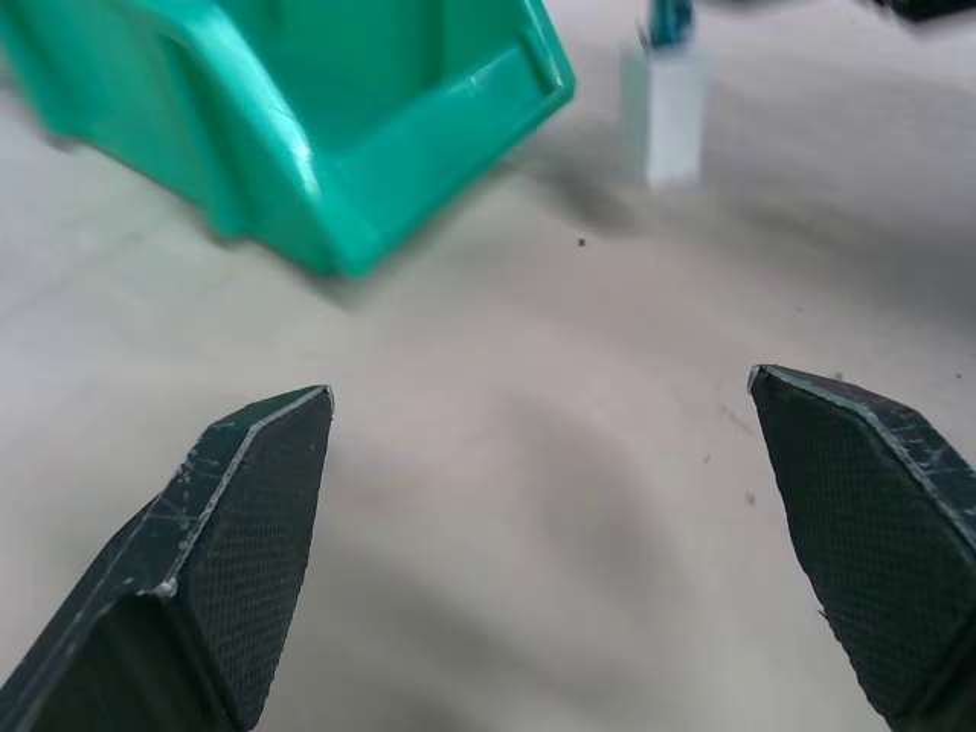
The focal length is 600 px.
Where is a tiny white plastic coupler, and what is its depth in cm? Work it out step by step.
Location: (667, 124)
Edges: (664, 51), (664, 186)
Apparent size = 186 − 51 = 135 px
Physical size ≈ 3.9 cm
Depth = focal length × physical size ÷ apparent size = 600 × 3.9 ÷ 135 = 17.3 cm
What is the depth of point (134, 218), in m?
0.20
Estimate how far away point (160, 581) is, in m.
0.06
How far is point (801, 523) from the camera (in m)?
0.09
